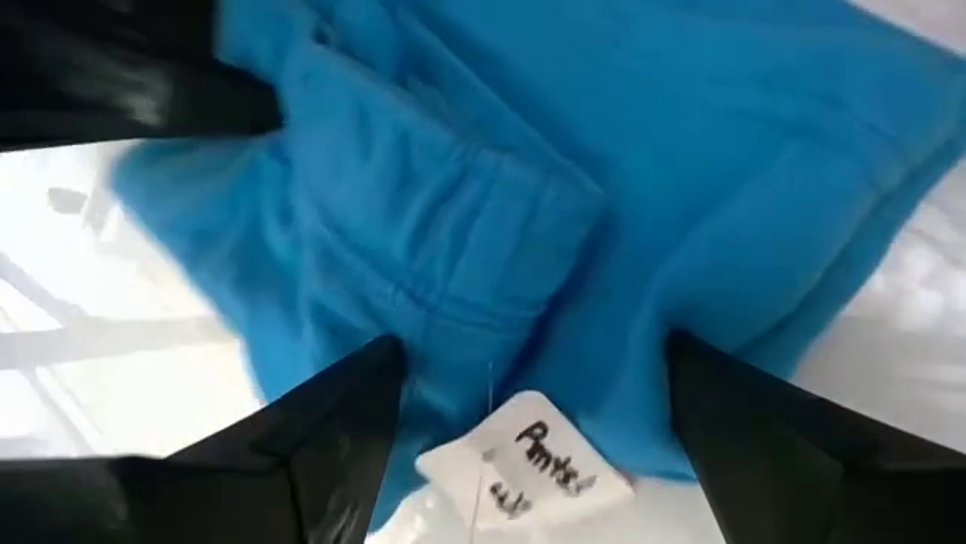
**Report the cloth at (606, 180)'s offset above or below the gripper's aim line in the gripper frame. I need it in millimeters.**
It's 35 millimeters up.

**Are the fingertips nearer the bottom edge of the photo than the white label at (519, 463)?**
No.

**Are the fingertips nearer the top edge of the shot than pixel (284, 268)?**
No.

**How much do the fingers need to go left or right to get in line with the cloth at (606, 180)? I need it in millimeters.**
It's 19 millimeters right.

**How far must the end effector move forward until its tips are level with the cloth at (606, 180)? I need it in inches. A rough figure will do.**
About 1 inch along the axis.

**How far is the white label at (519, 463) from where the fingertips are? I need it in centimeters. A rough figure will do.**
3 centimeters, roughly.

